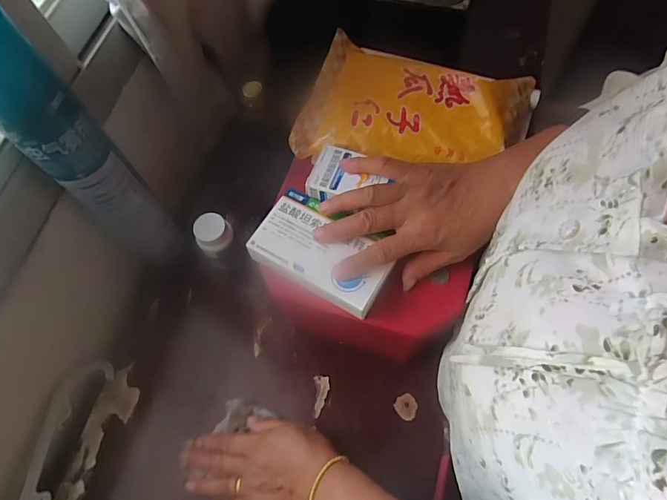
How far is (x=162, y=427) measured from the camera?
523mm

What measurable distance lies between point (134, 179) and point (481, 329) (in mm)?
374

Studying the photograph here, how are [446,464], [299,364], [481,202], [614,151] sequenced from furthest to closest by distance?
[299,364] → [446,464] → [481,202] → [614,151]

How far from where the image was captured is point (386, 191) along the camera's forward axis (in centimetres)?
38.4

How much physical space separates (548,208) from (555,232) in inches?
0.91

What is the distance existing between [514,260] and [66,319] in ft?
1.569

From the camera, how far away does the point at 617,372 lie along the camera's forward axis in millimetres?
183

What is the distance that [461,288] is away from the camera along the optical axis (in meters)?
0.402

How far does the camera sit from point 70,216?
0.459 meters

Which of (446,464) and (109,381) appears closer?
(446,464)

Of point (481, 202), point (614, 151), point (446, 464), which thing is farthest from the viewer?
point (446, 464)

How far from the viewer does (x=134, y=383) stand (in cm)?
53.4

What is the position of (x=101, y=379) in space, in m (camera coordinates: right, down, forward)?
(-0.281, 0.157, 0.519)

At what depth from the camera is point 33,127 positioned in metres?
0.338

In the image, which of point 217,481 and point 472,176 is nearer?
point 472,176

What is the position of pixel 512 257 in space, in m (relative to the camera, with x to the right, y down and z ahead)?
(0.120, 0.005, 0.287)

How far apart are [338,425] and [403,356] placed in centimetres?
11.0

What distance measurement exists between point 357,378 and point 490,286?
0.864 ft

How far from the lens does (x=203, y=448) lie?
1.558 ft

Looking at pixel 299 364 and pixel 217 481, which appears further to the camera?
pixel 299 364

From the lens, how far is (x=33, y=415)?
466 mm

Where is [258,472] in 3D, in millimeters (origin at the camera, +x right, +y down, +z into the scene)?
(-75, 226, 435)

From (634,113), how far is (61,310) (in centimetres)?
55.8
